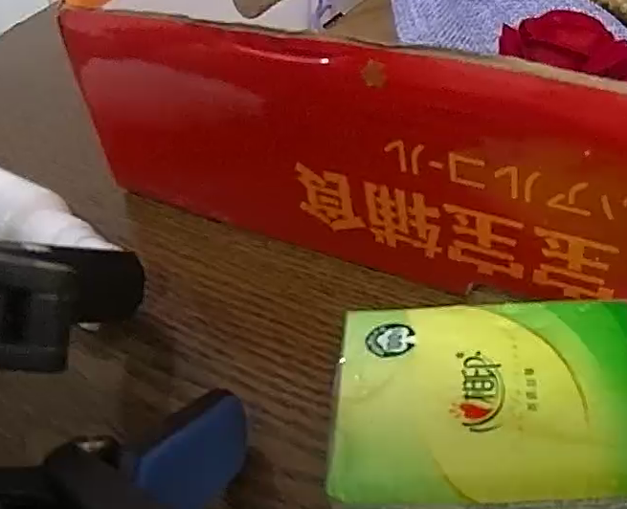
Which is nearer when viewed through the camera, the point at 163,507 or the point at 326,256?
the point at 163,507

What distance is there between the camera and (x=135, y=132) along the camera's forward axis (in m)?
0.22

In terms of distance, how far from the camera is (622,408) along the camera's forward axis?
0.13 m

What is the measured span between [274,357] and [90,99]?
10.4cm

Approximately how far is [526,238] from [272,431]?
75mm

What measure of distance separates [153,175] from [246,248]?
1.63 inches

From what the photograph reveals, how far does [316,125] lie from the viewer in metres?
0.17

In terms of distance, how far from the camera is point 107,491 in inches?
3.19

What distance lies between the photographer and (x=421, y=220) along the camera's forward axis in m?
0.17

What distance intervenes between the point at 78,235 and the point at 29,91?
178 millimetres

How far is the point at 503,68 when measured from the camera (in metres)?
0.13

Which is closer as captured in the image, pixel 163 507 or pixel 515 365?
pixel 163 507

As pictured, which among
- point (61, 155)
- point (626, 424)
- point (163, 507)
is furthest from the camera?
point (61, 155)

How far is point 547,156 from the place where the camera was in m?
0.14

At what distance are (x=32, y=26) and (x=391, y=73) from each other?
0.35 metres

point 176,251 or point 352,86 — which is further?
point 176,251

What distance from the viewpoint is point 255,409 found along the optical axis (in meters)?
0.17

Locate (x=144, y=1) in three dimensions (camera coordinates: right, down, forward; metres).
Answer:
(-0.061, -0.084, 0.230)

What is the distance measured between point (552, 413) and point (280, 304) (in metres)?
0.09

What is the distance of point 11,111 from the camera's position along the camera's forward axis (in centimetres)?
32.3

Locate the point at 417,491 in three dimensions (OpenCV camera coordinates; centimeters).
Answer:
(1.8, 4.4, 12.7)

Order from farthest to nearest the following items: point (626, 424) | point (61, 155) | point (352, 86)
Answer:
1. point (61, 155)
2. point (352, 86)
3. point (626, 424)

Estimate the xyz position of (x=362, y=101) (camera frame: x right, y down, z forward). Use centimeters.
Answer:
(1.0, -3.4, 15.5)
